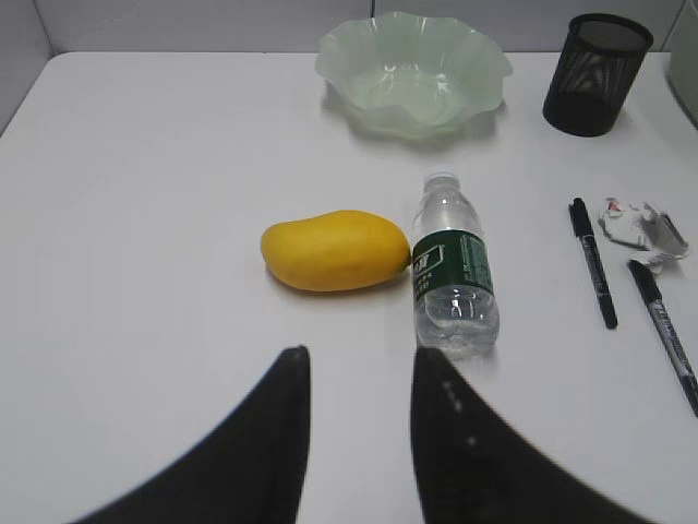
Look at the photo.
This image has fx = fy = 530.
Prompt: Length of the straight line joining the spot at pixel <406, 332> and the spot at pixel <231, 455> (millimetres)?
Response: approx. 350 mm

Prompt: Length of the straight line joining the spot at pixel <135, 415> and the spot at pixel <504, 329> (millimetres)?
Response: approx. 277 mm

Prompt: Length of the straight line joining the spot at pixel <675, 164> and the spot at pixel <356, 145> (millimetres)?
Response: approx. 336 mm

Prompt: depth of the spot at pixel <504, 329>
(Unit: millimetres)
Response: approx. 424 mm

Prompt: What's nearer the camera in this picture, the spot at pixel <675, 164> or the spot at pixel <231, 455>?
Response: the spot at pixel <231, 455>

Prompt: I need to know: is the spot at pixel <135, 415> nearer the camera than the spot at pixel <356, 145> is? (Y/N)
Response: Y

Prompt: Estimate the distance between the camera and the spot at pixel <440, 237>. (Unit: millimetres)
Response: approx. 412 mm

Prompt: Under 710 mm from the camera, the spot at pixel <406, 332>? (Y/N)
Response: Y

